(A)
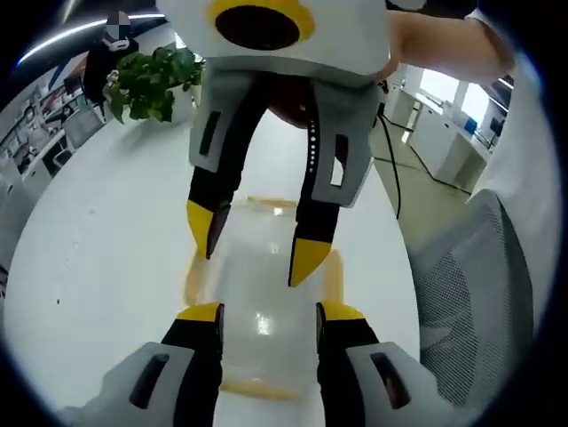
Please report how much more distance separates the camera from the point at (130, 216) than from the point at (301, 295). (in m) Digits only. 0.054
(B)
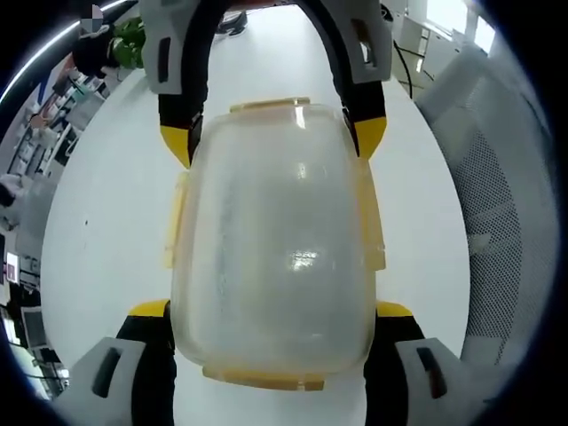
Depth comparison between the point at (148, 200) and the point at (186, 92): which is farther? point at (148, 200)
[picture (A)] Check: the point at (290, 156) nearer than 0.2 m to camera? Nope.
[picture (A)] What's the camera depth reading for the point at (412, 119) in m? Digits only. 2.431
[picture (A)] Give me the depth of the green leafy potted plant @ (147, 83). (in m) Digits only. 0.303
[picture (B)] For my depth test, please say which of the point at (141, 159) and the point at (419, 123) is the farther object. point at (141, 159)
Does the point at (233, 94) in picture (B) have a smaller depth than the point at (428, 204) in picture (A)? Yep.
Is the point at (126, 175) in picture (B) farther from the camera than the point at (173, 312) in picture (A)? Yep.
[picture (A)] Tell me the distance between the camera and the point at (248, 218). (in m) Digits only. 0.273
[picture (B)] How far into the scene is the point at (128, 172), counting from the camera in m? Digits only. 0.240
